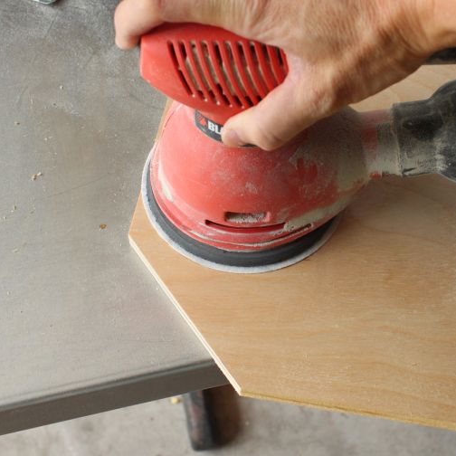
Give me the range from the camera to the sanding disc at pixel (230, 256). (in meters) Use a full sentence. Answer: Measured from the camera, the sanding disc at pixel (230, 256) is 0.668 meters away.
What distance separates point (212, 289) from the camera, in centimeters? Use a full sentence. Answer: The camera sees point (212, 289) at a depth of 66.2 centimeters.
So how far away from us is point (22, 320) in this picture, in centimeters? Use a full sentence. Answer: Point (22, 320) lies at roughly 65.0 centimeters from the camera.
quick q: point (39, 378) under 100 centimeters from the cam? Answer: yep
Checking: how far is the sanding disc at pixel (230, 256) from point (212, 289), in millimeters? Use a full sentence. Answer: The distance from the sanding disc at pixel (230, 256) to point (212, 289) is 25 millimeters.
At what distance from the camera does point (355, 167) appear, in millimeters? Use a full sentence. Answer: Seen from the camera, point (355, 167) lies at a depth of 640 millimeters.
